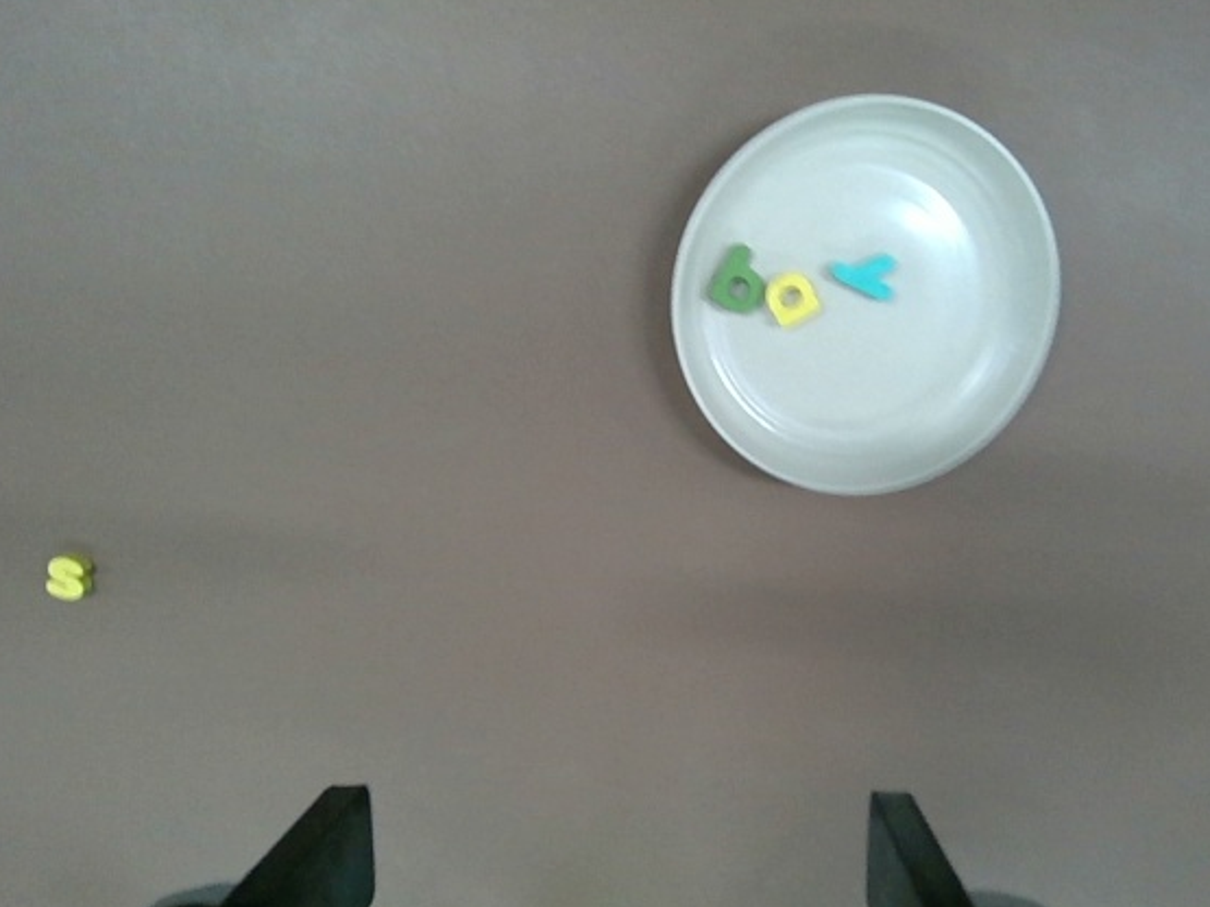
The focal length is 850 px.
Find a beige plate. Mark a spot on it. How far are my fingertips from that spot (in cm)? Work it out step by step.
Where the fingertips would meet: pixel (627, 809), depth ≈ 16.4 cm
Beige plate: pixel (897, 391), depth ≈ 46.3 cm
Forward = object depth - fingertip depth = 46.3 - 16.4 = 29.9 cm
Right of the fingertips ≈ 12.8 cm
Down from the fingertips ≈ -12.1 cm
Total distance = √(forward² + right² + down²) = √(29.9² + 12.8² + (-12.1)²) = 34.7 cm
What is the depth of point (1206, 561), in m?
0.508
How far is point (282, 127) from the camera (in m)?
0.413
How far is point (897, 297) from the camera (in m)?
0.446
